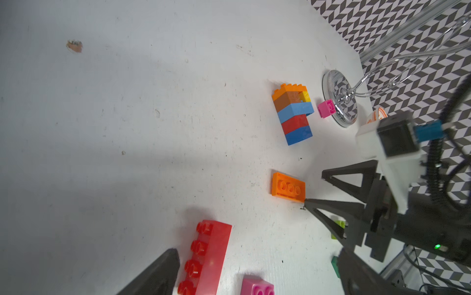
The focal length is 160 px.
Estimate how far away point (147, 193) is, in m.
0.154
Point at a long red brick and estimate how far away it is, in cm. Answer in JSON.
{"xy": [206, 255], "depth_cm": 14.6}
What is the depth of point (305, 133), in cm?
27.7
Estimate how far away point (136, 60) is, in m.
0.174
